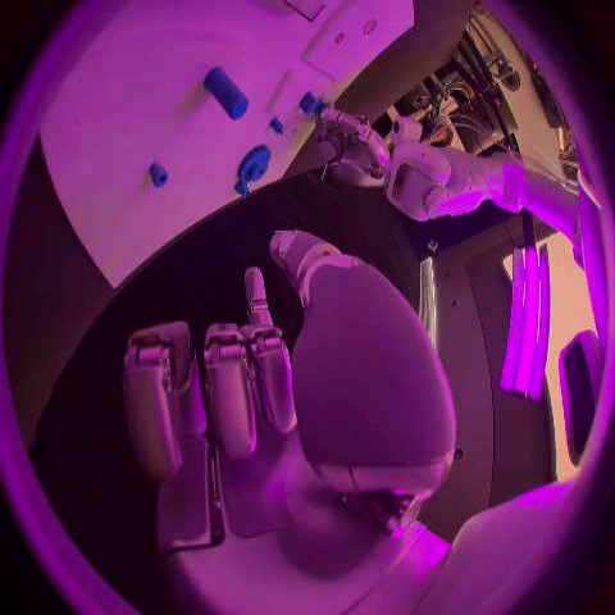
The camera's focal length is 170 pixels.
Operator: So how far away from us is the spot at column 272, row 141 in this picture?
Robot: 22.6 centimeters
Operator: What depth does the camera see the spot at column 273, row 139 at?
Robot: 22.1 centimeters
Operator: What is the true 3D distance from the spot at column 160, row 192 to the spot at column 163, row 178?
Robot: 4.5 centimeters
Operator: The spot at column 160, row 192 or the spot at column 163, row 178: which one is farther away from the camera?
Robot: the spot at column 160, row 192
